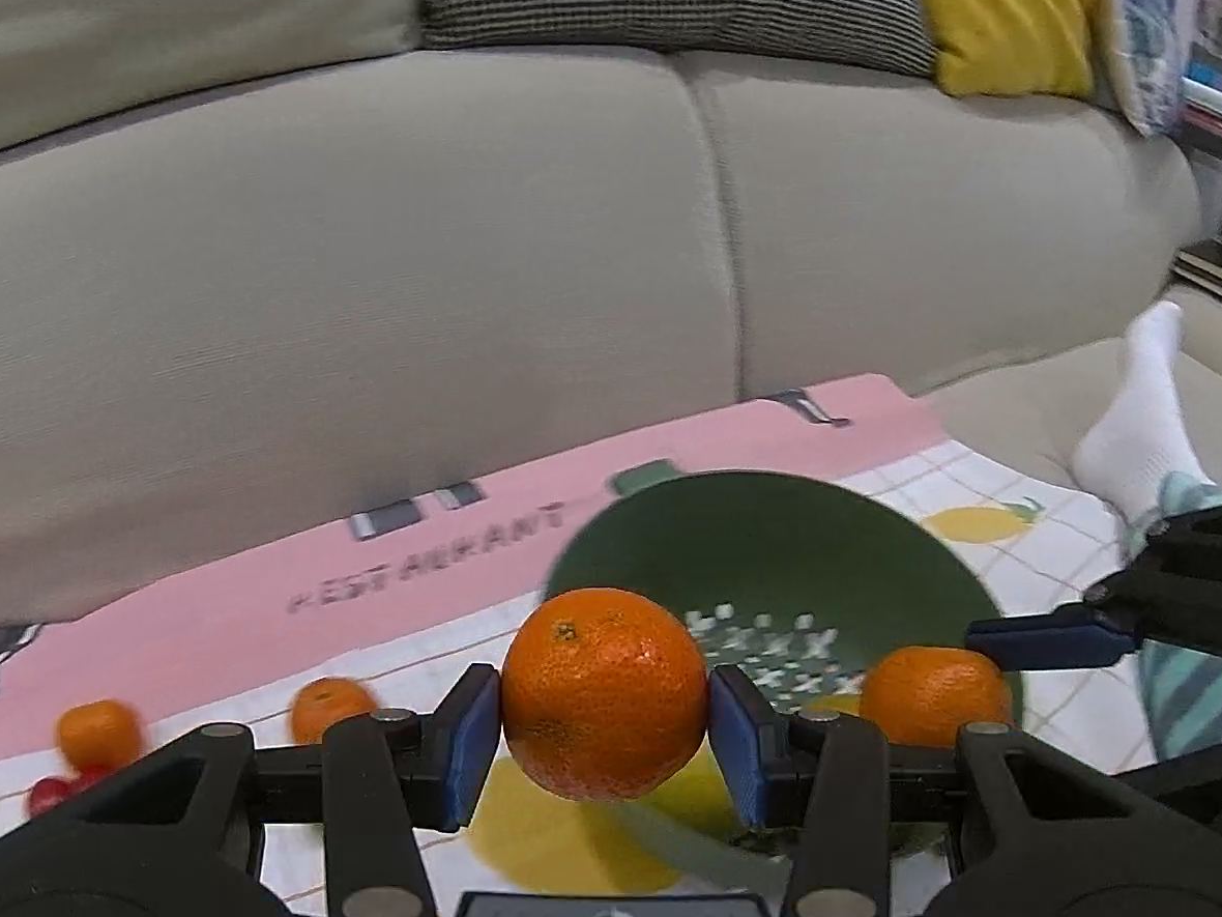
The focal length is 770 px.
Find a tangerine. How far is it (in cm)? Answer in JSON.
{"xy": [605, 675], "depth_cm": 13.5}
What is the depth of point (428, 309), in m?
0.458
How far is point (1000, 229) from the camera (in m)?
0.673
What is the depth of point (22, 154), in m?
0.340
